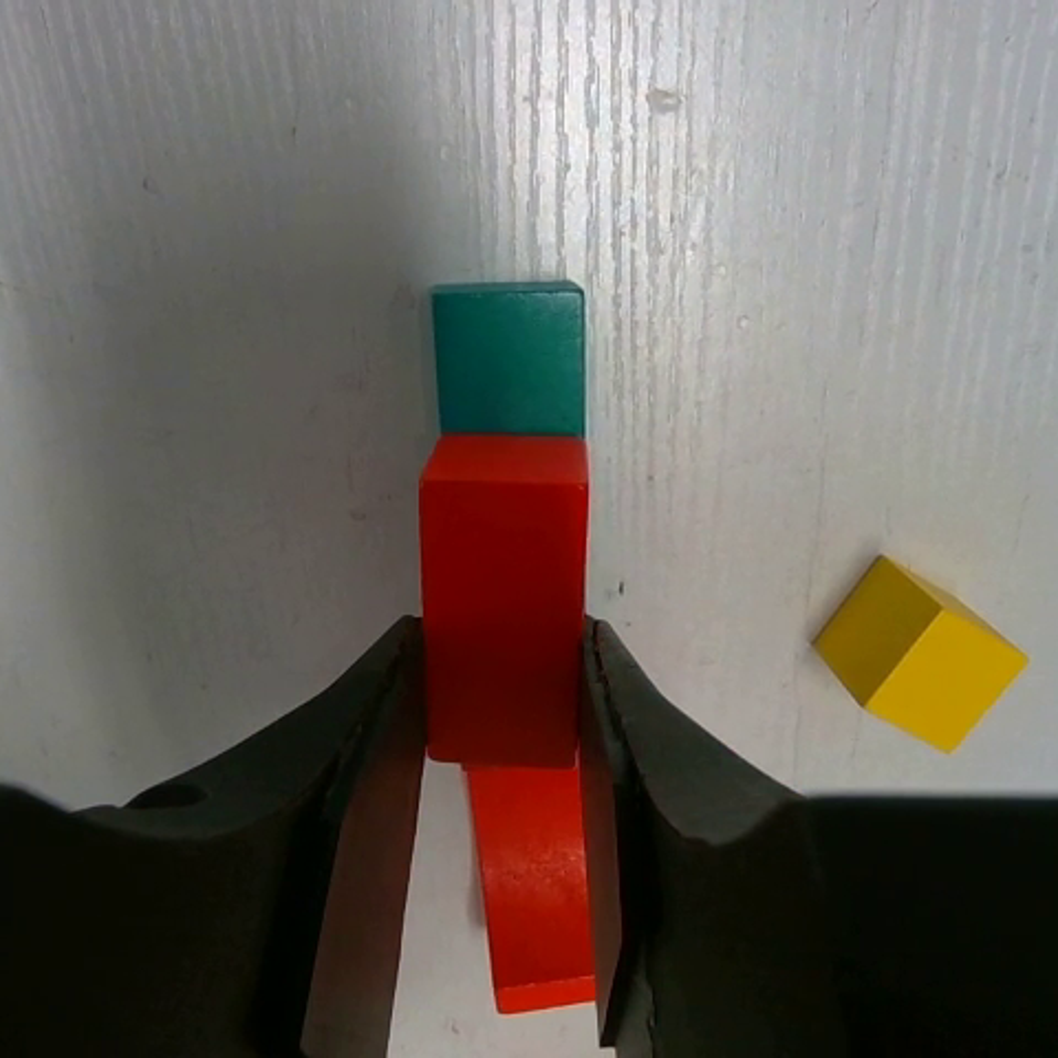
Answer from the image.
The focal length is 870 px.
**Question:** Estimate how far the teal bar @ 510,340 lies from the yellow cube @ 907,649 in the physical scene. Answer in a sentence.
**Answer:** The 3D distance between the yellow cube @ 907,649 and the teal bar @ 510,340 comes to 9.4 centimeters.

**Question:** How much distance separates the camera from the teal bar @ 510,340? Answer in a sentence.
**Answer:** The camera sees the teal bar @ 510,340 at a depth of 14.4 centimeters.

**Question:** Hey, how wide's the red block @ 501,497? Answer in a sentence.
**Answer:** A grasp on the red block @ 501,497 requires a jaw opening of about 2.4 centimeters.

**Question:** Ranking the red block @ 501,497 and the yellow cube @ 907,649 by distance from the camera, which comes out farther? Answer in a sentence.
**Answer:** For the red block @ 501,497 versus the yellow cube @ 907,649, the deeper object is the yellow cube.

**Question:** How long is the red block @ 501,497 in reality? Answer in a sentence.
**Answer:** The real-world length of the red block @ 501,497 comes to approximately 5.4 centimeters.

